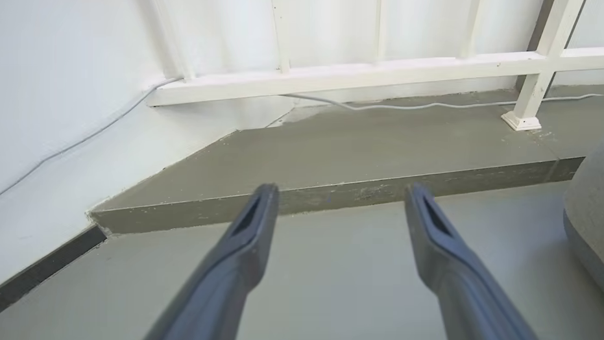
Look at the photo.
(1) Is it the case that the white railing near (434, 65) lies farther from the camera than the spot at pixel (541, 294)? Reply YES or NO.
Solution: YES
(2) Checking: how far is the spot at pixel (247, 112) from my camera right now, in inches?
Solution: 33 inches
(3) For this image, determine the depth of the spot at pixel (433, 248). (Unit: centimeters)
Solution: 8 centimeters
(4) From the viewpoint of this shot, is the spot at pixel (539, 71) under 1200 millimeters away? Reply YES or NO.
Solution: YES
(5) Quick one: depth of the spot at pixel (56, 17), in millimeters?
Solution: 492 millimeters
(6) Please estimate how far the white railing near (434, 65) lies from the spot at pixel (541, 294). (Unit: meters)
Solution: 0.48 meters
